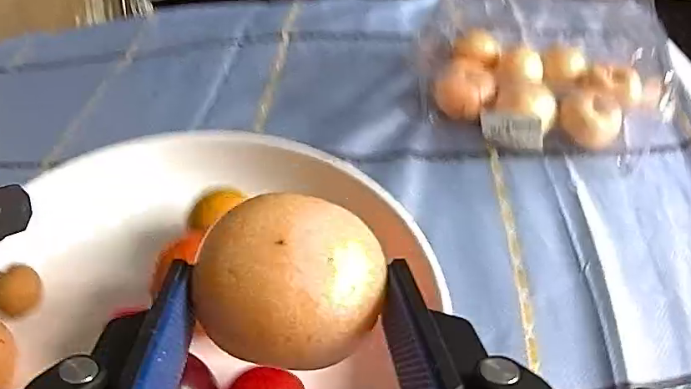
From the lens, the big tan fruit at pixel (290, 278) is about four inches away.
